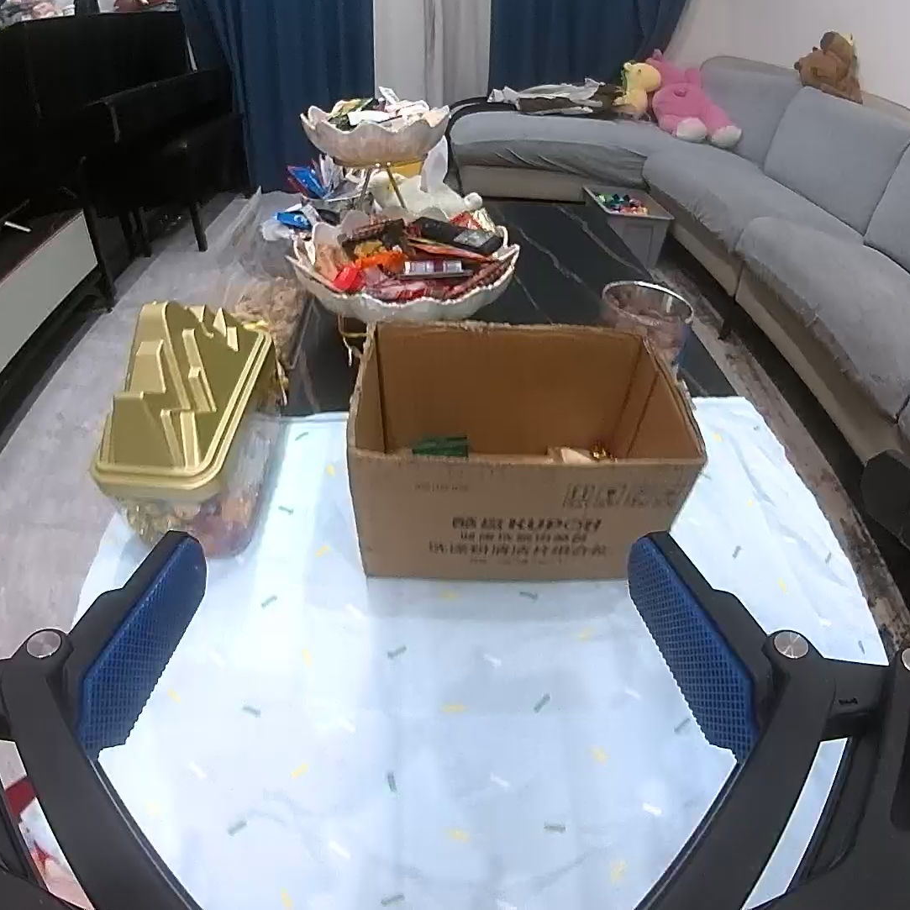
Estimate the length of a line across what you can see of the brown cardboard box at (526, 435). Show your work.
True size ≈ 20.2 cm
Edges: (526, 327), (526, 579)
Size in pixels = 579 - 327 = 252 px
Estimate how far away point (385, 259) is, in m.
0.59
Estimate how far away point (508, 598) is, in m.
0.38
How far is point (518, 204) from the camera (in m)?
1.10
